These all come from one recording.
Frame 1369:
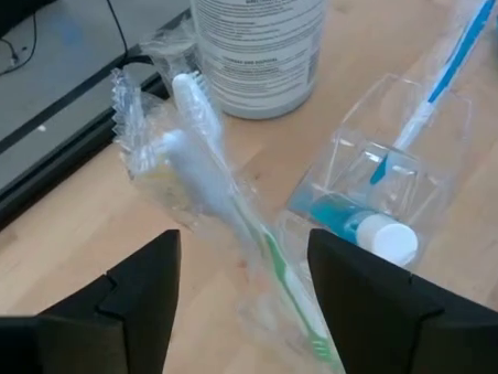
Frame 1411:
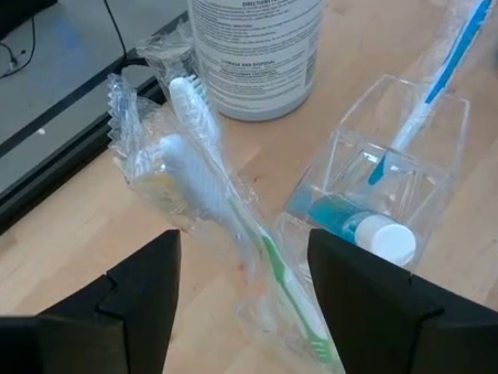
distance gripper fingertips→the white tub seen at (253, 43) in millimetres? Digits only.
187
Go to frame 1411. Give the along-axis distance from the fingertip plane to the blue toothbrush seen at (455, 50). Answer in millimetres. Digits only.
122
